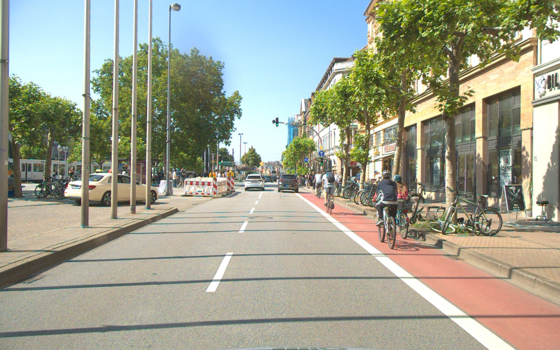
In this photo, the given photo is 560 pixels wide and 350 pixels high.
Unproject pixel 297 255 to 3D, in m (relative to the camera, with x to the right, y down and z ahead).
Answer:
(0.24, 1.47, 8.76)

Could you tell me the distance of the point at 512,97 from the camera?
1871 centimetres

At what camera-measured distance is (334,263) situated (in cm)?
815

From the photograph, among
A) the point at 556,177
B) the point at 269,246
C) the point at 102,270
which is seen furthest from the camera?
the point at 556,177

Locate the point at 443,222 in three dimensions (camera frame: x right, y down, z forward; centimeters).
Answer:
(420, 126, 1245)

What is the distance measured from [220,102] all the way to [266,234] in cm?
5160

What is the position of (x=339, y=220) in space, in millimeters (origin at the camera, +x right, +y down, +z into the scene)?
(1857, 1553, 16067)

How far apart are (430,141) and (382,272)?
22.1 m

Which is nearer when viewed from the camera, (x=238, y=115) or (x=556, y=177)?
(x=556, y=177)

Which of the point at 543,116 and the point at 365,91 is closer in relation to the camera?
the point at 543,116

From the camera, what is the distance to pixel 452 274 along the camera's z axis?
7.51 metres

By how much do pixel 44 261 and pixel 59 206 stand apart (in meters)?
13.9

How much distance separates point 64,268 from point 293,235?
214 inches

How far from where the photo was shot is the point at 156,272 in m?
7.32

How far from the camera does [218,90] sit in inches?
2597

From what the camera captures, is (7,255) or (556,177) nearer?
(7,255)

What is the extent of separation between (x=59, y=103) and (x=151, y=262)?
1983cm

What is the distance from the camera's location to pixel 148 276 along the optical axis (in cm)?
711

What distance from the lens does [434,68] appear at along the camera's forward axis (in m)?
15.8

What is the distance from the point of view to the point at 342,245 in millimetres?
10193

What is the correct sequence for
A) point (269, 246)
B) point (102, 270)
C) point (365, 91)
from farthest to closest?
point (365, 91), point (269, 246), point (102, 270)

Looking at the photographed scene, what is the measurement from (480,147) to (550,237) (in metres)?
10.2

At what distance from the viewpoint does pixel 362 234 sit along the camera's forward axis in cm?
1235
